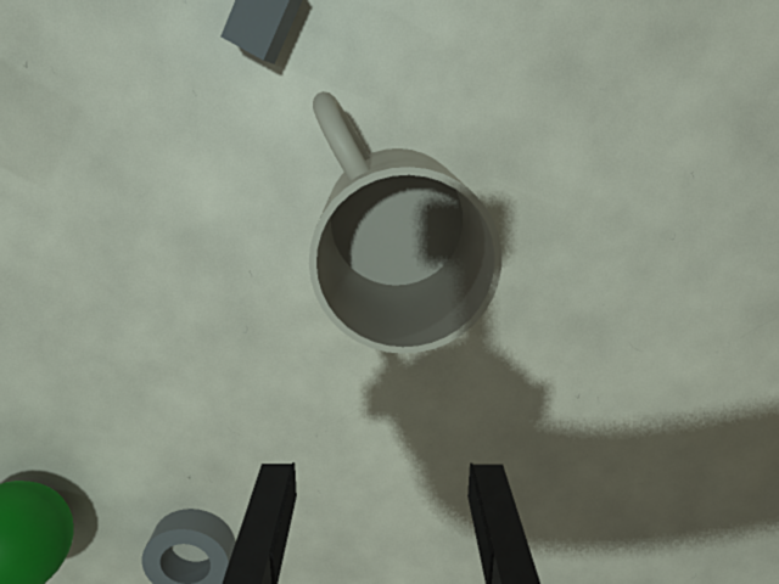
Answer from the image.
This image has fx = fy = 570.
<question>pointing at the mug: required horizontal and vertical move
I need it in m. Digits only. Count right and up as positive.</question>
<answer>0.009, 0.001</answer>
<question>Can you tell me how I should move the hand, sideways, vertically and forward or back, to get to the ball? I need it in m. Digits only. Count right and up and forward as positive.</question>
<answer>-0.197, -0.151, 0.152</answer>
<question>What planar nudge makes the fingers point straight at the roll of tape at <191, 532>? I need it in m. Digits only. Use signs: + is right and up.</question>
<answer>-0.121, -0.178</answer>
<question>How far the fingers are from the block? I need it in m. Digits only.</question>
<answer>0.214</answer>
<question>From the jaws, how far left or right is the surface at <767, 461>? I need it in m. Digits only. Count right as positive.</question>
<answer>0.252</answer>
